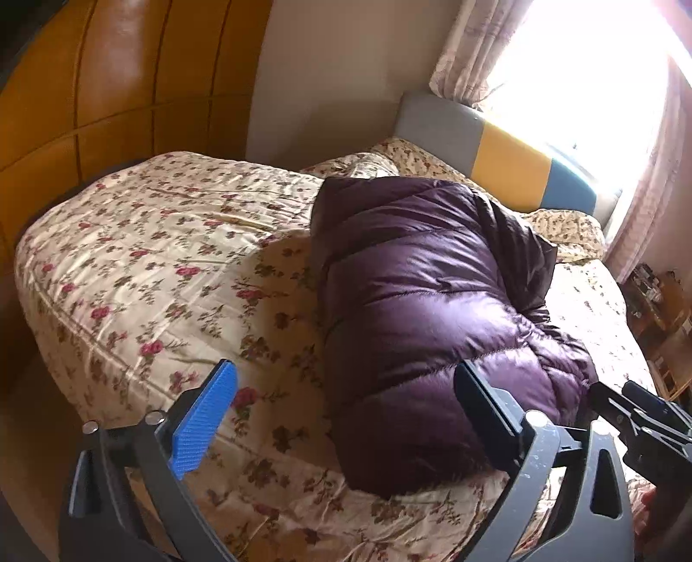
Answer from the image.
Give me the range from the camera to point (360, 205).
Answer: The depth is 26.7 cm.
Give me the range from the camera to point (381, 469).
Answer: The depth is 11.4 cm.
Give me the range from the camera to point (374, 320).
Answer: The depth is 16.9 cm.
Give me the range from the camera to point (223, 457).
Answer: The depth is 16.4 cm.
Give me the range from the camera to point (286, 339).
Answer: The depth is 25.2 cm.
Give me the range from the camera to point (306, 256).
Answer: The depth is 35.5 cm.
